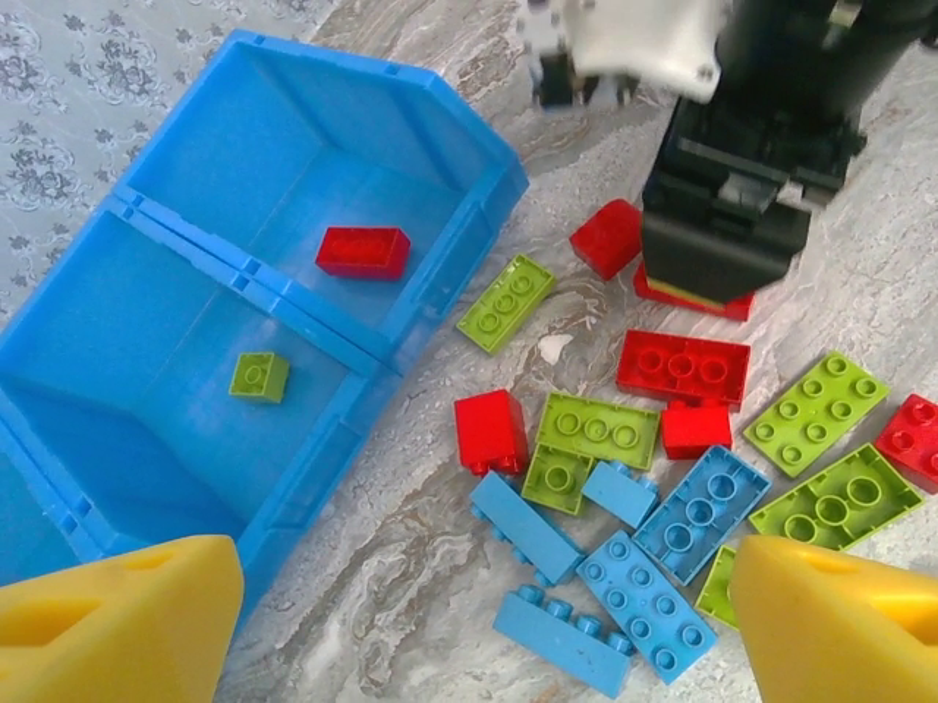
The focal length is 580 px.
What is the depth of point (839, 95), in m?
0.187
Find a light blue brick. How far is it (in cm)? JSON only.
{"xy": [620, 494], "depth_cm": 27.9}
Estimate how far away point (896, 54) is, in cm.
17.7
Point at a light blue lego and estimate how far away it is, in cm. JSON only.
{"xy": [543, 629], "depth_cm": 27.0}
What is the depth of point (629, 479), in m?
0.281
